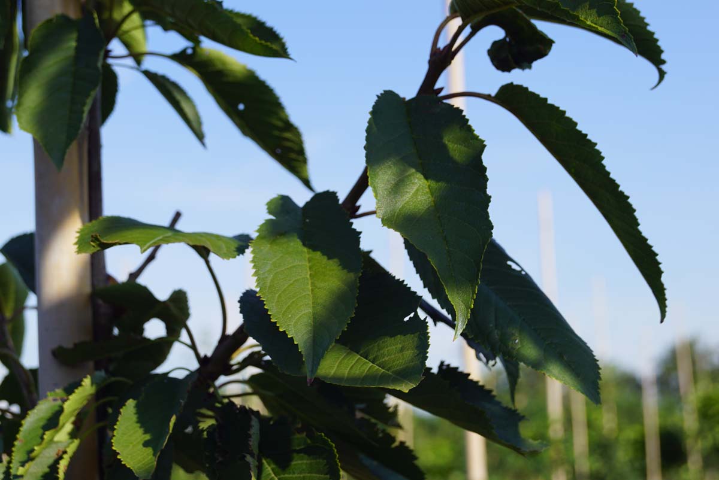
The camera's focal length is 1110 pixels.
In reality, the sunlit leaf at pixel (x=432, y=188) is 0.053 meters wide.
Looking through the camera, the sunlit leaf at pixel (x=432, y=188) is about 0.524 meters away.
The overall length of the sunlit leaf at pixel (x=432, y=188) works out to 0.115 meters.
